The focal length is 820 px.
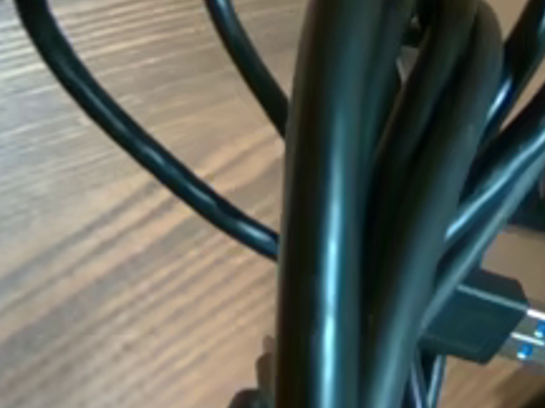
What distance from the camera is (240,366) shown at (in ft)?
1.239

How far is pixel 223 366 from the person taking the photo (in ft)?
1.224

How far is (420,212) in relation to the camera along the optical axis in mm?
80

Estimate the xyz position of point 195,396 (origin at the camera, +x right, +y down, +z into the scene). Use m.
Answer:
(-0.033, 0.083, 0.364)

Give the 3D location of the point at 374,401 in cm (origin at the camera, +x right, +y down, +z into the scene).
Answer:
(0.9, 1.7, 7.2)

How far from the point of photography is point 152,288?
14.12 inches

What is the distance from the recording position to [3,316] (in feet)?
1.068

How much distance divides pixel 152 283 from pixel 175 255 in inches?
0.63

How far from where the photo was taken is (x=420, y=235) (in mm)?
79

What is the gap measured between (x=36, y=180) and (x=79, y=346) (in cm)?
6.9

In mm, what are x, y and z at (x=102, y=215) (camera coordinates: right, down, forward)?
(-71, 4, 350)

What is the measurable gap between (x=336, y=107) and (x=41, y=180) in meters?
0.284

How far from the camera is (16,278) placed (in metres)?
0.329

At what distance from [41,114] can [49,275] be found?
66mm

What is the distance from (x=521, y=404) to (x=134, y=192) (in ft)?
0.849

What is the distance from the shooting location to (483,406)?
454 mm

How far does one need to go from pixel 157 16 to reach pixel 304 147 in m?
0.316

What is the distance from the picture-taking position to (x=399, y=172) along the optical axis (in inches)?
3.25
